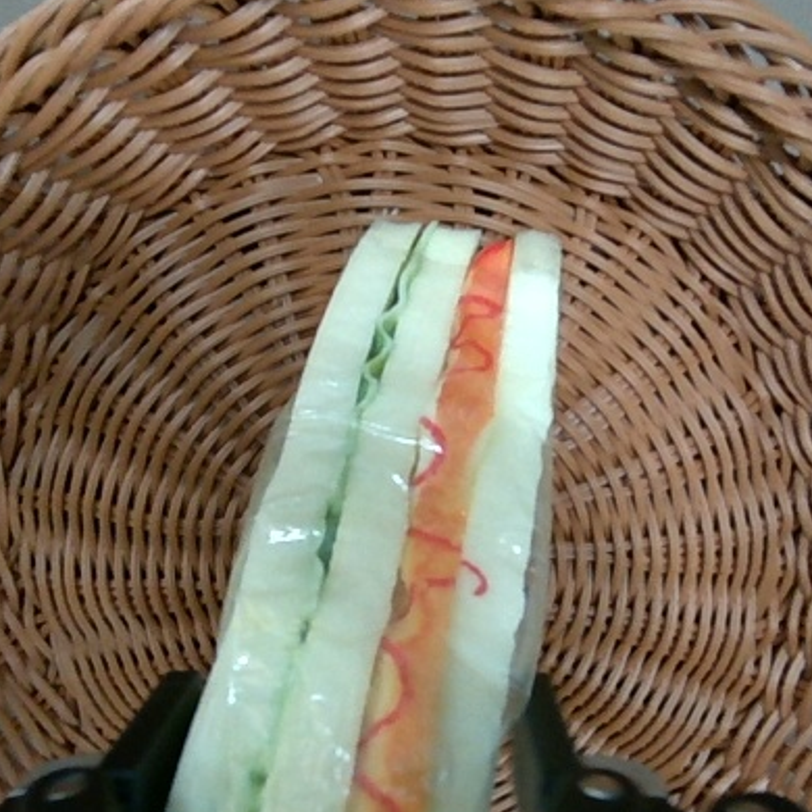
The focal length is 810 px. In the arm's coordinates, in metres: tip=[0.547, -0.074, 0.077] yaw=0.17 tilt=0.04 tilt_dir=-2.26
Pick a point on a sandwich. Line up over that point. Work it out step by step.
Sandwich: pixel (417, 521)
Spot straight below the gripper: (362, 706)
Offset right in the image ~ 0.012 m
Offset up in the image ~ 0.042 m
Image right, in the arm's axes = (cos(yaw), sin(yaw)) = (cos(0.17), sin(0.17)) = (0.986, 0.169)
Image up, in the arm's axes = (-sin(yaw), cos(yaw)) = (-0.169, 0.986)
Move = offset right * image right + offset up * image up = 0.012 * (0.986, 0.169) + 0.042 * (-0.169, 0.986) = (0.005, 0.043) m
New position = tip + move = (0.547, -0.074) + (0.005, 0.043) = (0.552, -0.031) m
Length of the move = sqrt(0.005**2 + 0.043**2) = 0.043 m
Already lined up (within 0.02 m)? 0.043 >= 0.02, so no
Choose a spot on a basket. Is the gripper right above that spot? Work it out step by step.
Basket: pixel (3, 352)
Spot straight below the gripper: (362, 706)
Offset right in the image ~ -0.097 m
Offset up in the image ~ 0.068 m
Image right, in the arm's axes = (cos(yaw), sin(yaw)) = (cos(0.17), sin(0.17)) = (0.986, 0.169)
Image up, in the arm's axes = (-sin(yaw), cos(yaw)) = (-0.169, 0.986)
Move = offset right * image right + offset up * image up = -0.097 * (0.986, 0.169) + 0.068 * (-0.169, 0.986) = (-0.107, 0.051) m
New position = tip + move = (0.547, -0.074) + (-0.107, 0.051) = (0.440, -0.023) m
Length of the move = sqrt((-0.107)**2 + 0.051**2) = 0.119 m
Lined up (within 0.02 m)? 0.119 >= 0.02, so no
